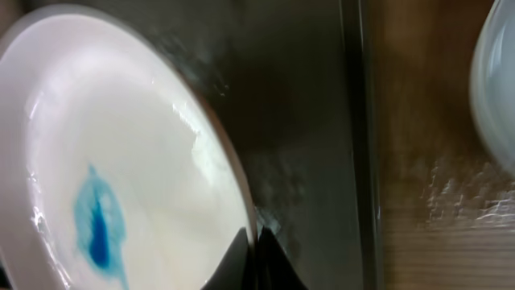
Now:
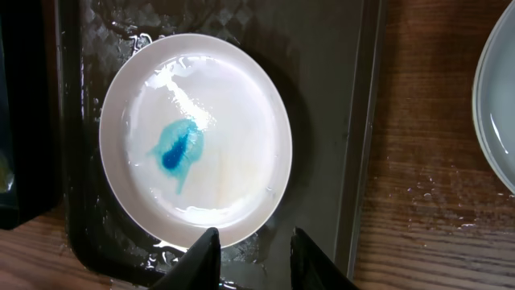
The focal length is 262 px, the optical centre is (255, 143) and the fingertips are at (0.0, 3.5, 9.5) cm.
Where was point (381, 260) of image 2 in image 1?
[408, 262]
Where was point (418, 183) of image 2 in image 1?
[431, 184]
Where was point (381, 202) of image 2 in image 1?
[397, 209]
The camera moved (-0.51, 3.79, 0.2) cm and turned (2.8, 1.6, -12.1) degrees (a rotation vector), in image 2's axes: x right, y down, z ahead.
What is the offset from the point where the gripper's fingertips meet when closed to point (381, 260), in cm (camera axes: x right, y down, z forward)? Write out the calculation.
In image 1: (408, 262)
Lens distortion: small
Corrected for the turn = (408, 262) rotated by (-2.8, -1.6, 12.1) degrees = (372, 305)
Parallax in y = 305 − 260 = 45 px
Pixels from centre = 305 − 143 = 162 px
Depth = (focal length × move down − pixels from centre × move ahead) / parallax = (262 × 3.79 − 162 × 0.2) / 45 = (992.98 − 32.4) / 45 = 960.58 / 45 = 21.3 cm
Right of the camera = (x − centre x) × depth / focal length = (381 − 255) × 21.3 / 262 = 10.2 cm
Down from the camera = (y − centre y) × depth / focal length = (260 − 143) × 21.3 / 262 = 9.5 cm
Offset = (right, down, depth) − fingertips = (10.2, 9.5, 21.3) − (0.0, 3.5, 9.5) = (10.2, 6.0, 11.8) cm
Between the fingers? no
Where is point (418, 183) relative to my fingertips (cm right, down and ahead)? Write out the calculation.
In image 1: (431, 184)
Lens distortion: small
Corrected for the turn = (431, 184) rotated by (-2.8, -1.6, 12.1) degrees = (409, 231)
Parallax in y = 231 − 183 = 48 px
Pixels from centre = 231 − 143 = 88 px
Depth = (focal length × move down − pixels from centre × move ahead) / parallax = (262 × 3.79 − 88 × 0.2) / 48 = (992.98 − 17.6) / 48 = 975.38 / 48 = 20.3 cm
Right of the camera ≈ 12.8 cm
Down from the camera ≈ 3.1 cm
Offset = (right, down, depth) − fingertips = (12.8, 3.1, 20.3) − (0.0, 3.5, 9.5) = (12.8, -0.4, 10.8) cm
Between the fingers? no
